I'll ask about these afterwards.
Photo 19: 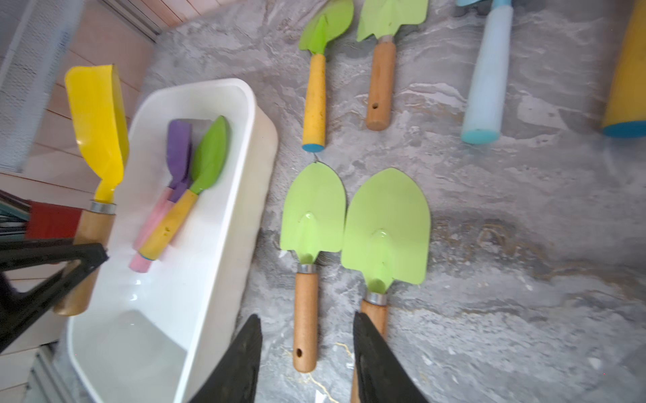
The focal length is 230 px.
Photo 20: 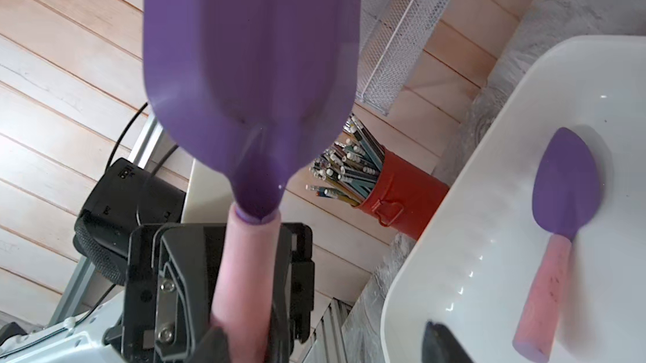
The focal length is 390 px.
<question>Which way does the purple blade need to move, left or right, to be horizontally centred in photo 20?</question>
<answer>left</answer>
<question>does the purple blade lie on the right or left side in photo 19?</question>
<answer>left</answer>
